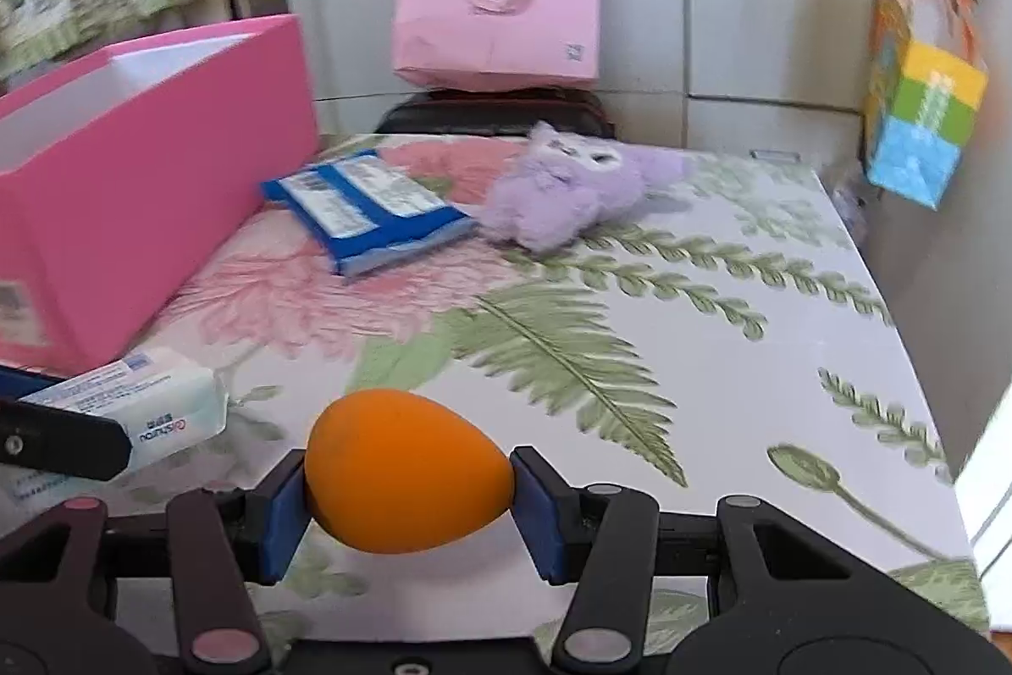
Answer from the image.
Which is longer in reality, the pink shopping bag near [495, 6] or the orange egg-shaped sponge? -> the pink shopping bag
For the coloured gift bag near [929, 79] to end up at the pink shopping bag near [495, 6], does it shift right or left? -> left
Picture-wise, is the orange egg-shaped sponge up or down from the pink shopping bag near [495, 6]? -> down
In this photo, which way must the coloured gift bag near [929, 79] travel vertically to reach the orange egg-shaped sponge: up or down? -> down
To bring the coloured gift bag near [929, 79] to the orange egg-shaped sponge, should the robot move it toward the left or the right side of the image? -> left
The orange egg-shaped sponge is fixed. To meet it, should the coloured gift bag near [929, 79] go farther from the camera or closer to the camera? Reply with one of those two words. -> closer
If the pink shopping bag near [495, 6] is the reference, is the coloured gift bag near [929, 79] farther from the camera or closer? -> closer
